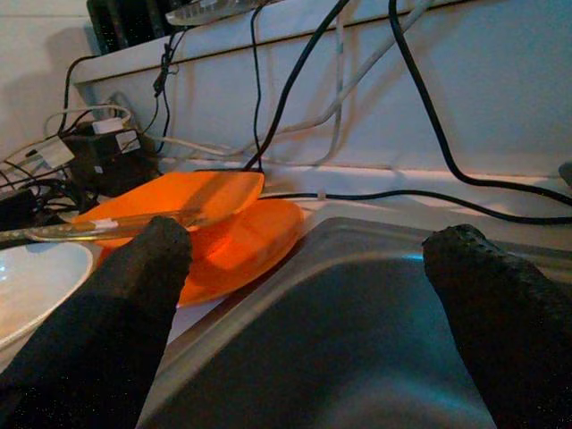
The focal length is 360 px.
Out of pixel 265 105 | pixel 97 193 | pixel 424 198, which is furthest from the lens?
pixel 97 193

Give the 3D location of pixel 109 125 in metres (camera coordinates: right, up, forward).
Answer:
(-0.311, 0.149, 0.638)

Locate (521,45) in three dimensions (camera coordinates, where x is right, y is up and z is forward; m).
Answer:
(0.197, 0.135, 0.293)

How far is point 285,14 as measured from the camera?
399 mm

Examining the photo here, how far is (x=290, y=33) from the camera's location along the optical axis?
40.4 cm

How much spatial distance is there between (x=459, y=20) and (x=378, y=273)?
0.237 metres

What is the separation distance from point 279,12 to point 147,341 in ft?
1.359

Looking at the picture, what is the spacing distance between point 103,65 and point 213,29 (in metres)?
0.327

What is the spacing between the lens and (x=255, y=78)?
0.466 metres

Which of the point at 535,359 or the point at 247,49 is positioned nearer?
the point at 535,359

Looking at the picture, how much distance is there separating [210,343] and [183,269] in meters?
0.195

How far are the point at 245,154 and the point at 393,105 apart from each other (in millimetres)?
234

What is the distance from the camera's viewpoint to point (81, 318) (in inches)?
2.40

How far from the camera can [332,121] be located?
43.1 centimetres

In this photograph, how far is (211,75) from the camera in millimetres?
515

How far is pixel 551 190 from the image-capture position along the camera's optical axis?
315 mm

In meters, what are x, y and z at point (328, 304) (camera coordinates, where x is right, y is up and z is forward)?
(0.043, -0.091, 0.341)

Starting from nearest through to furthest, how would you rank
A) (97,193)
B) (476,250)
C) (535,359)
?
(535,359) → (476,250) → (97,193)

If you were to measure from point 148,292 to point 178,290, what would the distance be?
0.052ft

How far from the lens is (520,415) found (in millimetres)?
66

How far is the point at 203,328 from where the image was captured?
0.281 metres

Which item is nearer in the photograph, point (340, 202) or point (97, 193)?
point (340, 202)

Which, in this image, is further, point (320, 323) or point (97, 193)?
point (97, 193)
